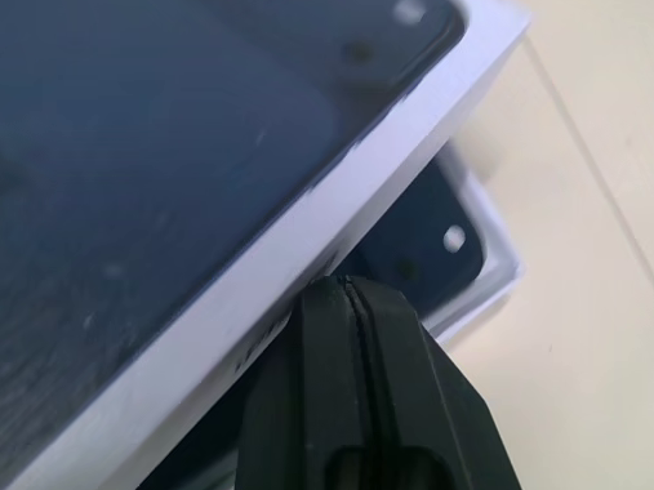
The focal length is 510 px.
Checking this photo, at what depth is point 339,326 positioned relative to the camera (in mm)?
74

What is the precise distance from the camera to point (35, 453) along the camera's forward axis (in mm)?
65

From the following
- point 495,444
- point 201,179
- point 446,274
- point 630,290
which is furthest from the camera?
point 630,290

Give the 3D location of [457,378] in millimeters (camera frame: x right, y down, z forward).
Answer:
(18, 18, 69)

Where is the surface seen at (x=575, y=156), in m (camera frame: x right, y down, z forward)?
(0.106, -0.037, 0.222)

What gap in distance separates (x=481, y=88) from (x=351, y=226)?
55 mm

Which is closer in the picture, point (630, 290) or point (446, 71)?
point (446, 71)

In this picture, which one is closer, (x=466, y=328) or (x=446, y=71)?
(x=446, y=71)

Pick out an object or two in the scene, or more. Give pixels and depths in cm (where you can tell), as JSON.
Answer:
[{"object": "white box", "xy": [498, 288], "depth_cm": 16.4}, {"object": "dark phone", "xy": [421, 240]}]

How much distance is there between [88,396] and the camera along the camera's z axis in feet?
0.226

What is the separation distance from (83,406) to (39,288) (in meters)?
0.020

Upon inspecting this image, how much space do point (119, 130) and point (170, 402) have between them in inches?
1.92

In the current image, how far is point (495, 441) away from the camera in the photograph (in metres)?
0.063

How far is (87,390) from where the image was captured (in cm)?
6.9

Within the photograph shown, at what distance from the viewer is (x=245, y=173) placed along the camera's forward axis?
0.089 meters

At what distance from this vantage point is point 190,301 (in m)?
0.077

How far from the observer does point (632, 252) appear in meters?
0.220

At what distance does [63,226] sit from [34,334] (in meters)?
0.018
